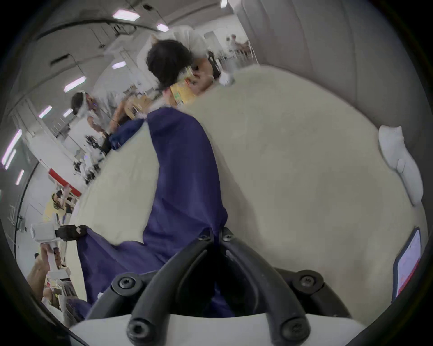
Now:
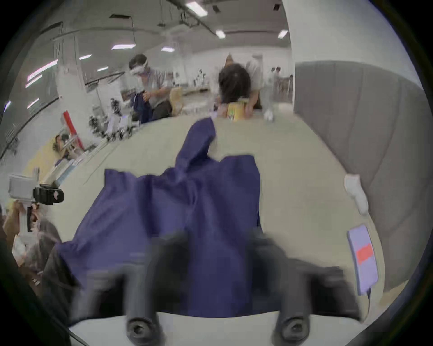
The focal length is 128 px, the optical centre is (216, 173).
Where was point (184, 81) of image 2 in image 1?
[148, 86]
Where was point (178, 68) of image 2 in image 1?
[137, 76]
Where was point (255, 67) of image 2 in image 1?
[187, 32]
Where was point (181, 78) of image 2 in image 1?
[145, 85]
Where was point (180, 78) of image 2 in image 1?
[144, 85]
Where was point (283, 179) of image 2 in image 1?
[261, 188]
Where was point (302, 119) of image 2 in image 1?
[272, 67]
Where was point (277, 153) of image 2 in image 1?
[242, 127]
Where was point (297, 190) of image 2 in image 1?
[296, 208]
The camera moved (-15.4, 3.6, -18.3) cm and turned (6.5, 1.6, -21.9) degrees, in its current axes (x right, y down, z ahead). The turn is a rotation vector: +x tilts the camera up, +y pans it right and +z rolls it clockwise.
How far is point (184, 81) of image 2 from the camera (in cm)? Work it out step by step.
In image 1: (148, 86)
Lens distortion: too large to triangulate
Estimated depth: about 775.5 cm
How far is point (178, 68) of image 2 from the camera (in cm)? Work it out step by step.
In image 1: (137, 76)
Lens distortion: too large to triangulate
Estimated depth: about 700.1 cm
